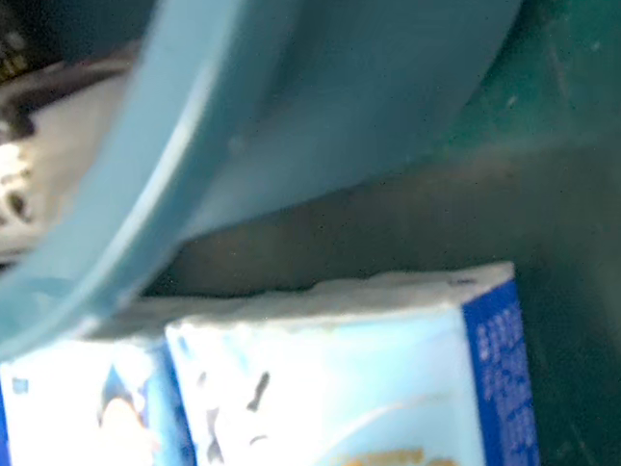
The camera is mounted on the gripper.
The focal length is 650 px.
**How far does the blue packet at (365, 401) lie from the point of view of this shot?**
3.1in.

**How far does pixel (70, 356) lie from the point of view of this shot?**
4.5in.

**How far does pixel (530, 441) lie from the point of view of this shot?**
3.4in.

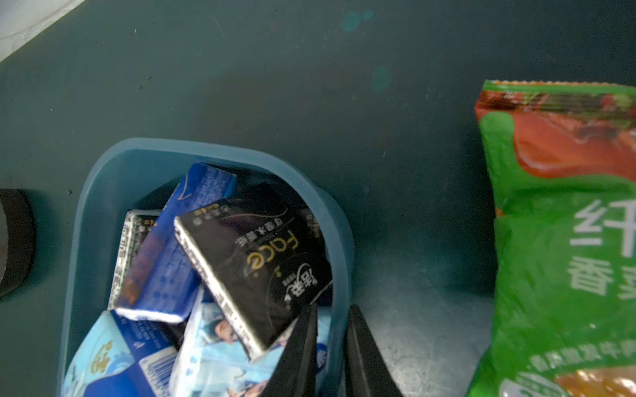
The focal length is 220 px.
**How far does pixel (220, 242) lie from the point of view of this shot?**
3.7in.

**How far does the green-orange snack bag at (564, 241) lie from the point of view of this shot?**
3.0in.

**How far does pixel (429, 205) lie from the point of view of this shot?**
5.2in.

